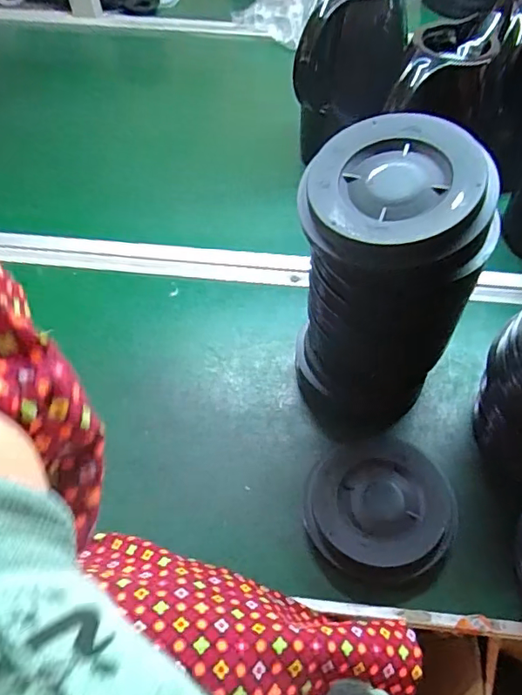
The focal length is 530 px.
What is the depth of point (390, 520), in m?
0.42
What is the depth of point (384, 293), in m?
0.36
